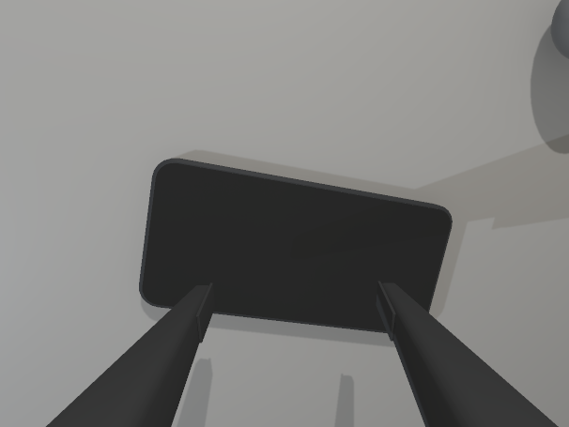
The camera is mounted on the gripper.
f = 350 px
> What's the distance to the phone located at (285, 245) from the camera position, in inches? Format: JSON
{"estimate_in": 6.7}
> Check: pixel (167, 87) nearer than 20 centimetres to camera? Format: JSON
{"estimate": true}
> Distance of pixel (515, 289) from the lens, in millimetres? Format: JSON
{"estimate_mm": 200}
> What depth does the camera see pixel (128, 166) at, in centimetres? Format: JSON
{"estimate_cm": 16.4}
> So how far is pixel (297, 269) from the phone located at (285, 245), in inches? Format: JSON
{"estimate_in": 0.5}
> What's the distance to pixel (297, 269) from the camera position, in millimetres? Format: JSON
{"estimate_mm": 174}
